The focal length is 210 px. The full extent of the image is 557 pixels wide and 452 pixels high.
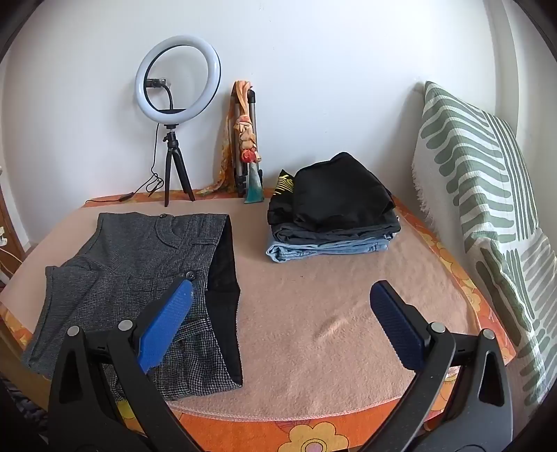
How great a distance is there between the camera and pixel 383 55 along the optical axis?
1.497 feet

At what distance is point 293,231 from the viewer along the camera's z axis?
35.5 centimetres

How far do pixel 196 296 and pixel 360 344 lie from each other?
0.218m

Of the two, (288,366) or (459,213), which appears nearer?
(288,366)

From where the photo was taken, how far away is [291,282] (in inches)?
13.23

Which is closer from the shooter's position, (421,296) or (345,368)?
(345,368)

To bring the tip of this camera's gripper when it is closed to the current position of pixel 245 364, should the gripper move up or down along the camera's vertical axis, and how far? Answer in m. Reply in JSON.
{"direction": "down", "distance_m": 0.132}

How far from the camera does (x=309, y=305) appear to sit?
29.6 cm

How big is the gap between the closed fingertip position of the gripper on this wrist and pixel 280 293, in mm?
202

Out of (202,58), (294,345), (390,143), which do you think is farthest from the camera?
(390,143)

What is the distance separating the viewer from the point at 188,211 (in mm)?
530

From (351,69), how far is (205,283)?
2.122 feet

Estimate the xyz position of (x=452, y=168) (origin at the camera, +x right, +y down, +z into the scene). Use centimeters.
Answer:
(46.7, -14.2, 43.3)

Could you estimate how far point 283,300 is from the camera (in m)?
0.303

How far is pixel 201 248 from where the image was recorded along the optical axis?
1.210 ft

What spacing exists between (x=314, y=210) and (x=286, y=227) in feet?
0.175

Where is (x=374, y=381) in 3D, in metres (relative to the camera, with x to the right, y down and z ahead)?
(0.112, 0.188, 0.183)

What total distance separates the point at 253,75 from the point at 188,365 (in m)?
0.646

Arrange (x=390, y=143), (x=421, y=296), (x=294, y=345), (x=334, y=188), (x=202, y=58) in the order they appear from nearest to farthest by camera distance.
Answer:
(x=294, y=345)
(x=421, y=296)
(x=334, y=188)
(x=202, y=58)
(x=390, y=143)

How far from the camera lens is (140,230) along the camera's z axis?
15.76 inches

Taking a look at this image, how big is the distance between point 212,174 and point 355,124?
46.9 centimetres

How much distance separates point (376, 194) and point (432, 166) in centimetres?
32.9

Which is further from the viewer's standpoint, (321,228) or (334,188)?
(334,188)

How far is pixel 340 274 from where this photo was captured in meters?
0.352

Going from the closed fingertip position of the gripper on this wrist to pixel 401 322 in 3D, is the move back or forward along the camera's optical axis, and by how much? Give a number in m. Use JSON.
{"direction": "back", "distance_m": 0.054}

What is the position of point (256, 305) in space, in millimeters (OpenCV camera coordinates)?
(-33, 121, 294)

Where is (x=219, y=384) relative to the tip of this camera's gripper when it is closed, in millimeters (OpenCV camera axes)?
(-59, 121, 32)
